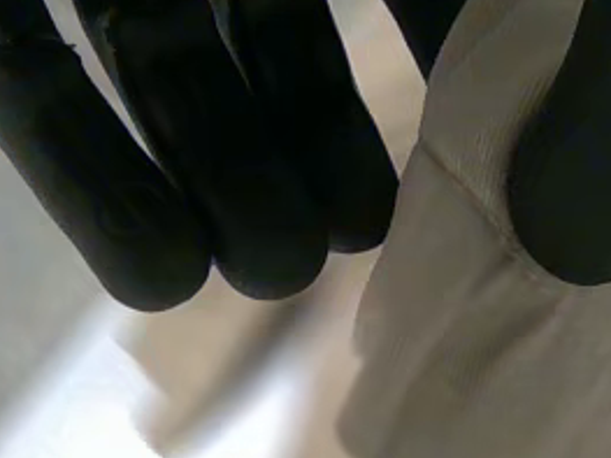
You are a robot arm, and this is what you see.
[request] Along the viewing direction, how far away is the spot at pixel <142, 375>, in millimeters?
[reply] 533
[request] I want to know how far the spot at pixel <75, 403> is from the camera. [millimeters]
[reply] 568
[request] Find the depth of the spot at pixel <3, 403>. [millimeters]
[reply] 615
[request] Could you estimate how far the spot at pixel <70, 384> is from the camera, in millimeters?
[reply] 592
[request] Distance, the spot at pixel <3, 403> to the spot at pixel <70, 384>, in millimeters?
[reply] 58
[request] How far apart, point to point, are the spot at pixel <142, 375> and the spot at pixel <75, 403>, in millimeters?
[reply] 64
